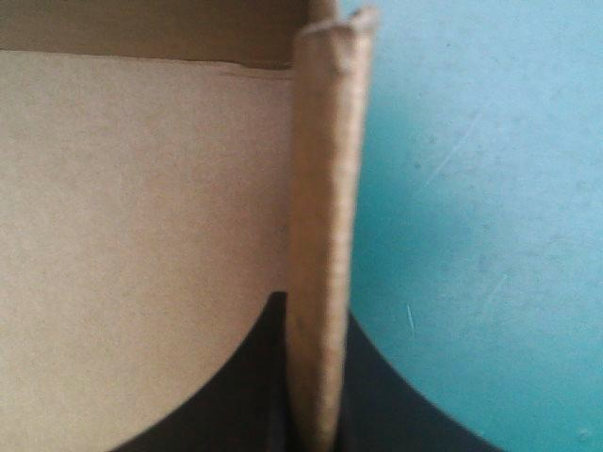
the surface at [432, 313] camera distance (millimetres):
169
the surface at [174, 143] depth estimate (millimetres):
159
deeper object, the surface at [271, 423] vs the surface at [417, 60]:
surface at [417, 60]
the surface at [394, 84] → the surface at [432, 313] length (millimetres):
82
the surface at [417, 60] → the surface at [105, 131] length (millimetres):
108
